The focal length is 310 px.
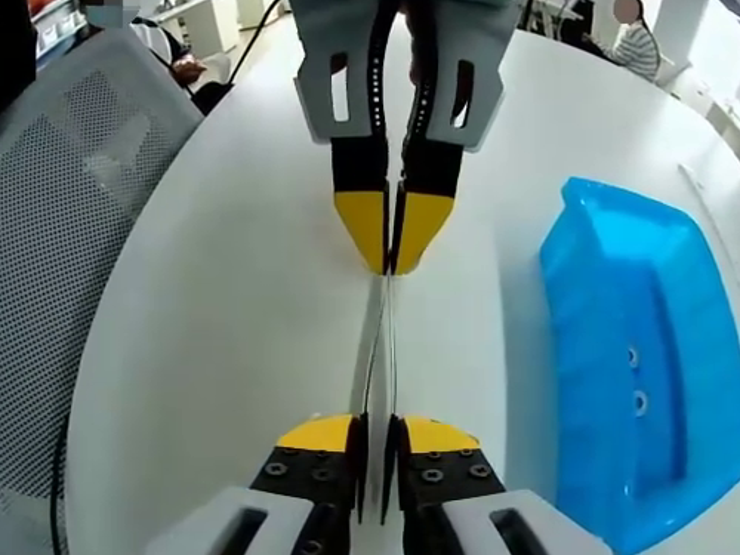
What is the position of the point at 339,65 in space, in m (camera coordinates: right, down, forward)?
(-0.012, -0.078, 0.096)

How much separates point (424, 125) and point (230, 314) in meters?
0.13

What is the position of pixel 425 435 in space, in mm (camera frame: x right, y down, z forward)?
(18, 52, 92)

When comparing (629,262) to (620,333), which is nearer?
(620,333)

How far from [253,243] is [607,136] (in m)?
0.36

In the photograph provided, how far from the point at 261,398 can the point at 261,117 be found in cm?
23.5

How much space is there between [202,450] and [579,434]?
166 millimetres

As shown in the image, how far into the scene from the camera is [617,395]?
7.9cm

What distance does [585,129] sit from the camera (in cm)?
24.5

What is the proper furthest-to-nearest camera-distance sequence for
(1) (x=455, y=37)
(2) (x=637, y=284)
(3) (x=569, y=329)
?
1. (2) (x=637, y=284)
2. (3) (x=569, y=329)
3. (1) (x=455, y=37)

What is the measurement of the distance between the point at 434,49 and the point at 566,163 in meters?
0.19

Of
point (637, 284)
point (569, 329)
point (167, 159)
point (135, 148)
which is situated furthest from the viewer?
point (167, 159)

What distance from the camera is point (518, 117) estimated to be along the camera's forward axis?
0.800ft

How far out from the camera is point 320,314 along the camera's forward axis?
148mm

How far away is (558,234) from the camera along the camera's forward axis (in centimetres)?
13.6

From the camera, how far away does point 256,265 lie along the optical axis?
6.41 inches

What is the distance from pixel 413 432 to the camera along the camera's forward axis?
0.10 m

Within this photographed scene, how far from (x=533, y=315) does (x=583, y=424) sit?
0.209 feet

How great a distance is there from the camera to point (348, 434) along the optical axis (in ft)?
0.31

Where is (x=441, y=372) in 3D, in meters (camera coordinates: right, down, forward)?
(0.032, 0.042, 0.133)

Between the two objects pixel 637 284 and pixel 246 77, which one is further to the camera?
pixel 246 77

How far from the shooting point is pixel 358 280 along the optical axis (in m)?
0.16

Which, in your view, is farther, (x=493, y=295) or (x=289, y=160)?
(x=289, y=160)
